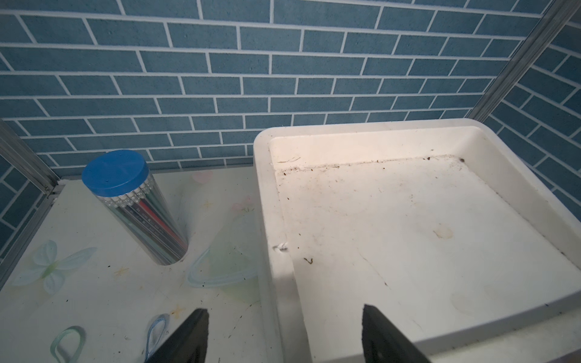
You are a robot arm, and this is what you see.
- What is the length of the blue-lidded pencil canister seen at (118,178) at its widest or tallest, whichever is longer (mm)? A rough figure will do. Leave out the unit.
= 203
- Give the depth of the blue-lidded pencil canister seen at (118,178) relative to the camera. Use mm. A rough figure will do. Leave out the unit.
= 246
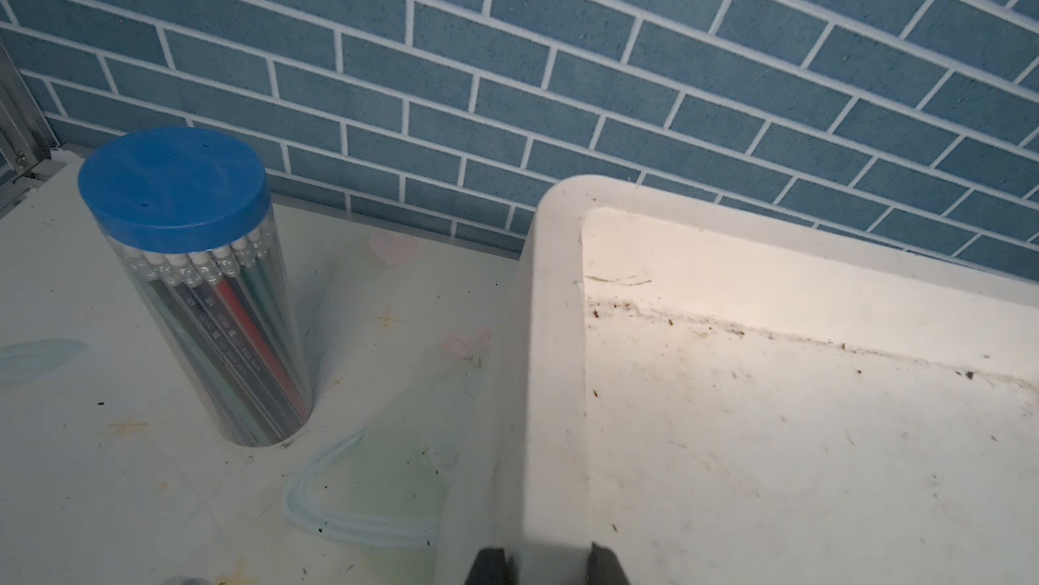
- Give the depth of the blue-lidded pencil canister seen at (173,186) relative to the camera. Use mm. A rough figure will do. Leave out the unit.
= 195
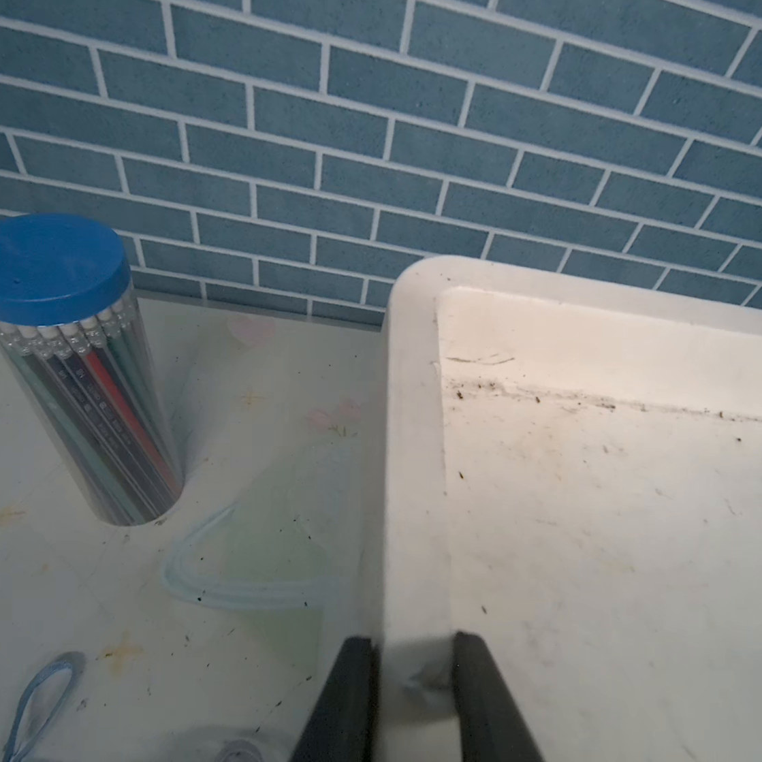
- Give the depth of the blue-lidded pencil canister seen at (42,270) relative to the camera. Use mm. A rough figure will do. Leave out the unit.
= 215
